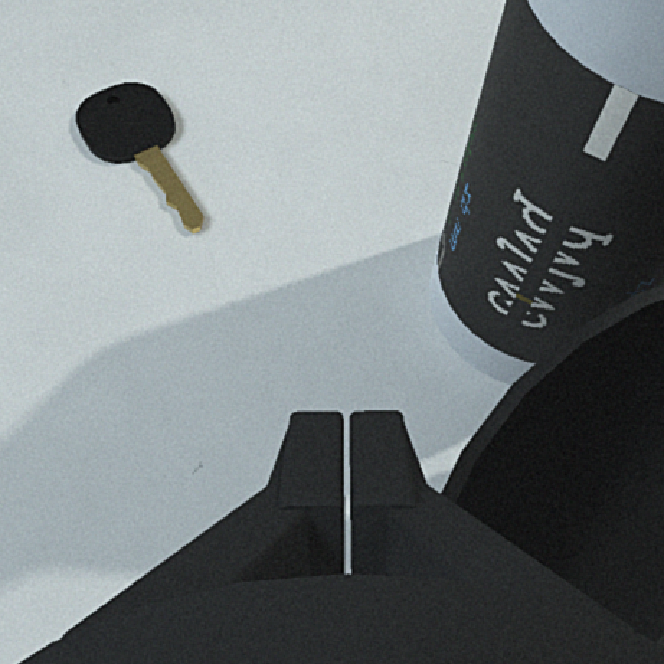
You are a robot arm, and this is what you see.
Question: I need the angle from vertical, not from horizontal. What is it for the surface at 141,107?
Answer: ~90 degrees

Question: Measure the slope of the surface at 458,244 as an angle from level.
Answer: ~90 degrees

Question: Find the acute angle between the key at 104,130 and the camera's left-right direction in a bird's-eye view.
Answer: ~58 degrees

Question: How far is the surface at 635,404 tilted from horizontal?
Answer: ~54 degrees

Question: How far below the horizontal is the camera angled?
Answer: ~62 degrees

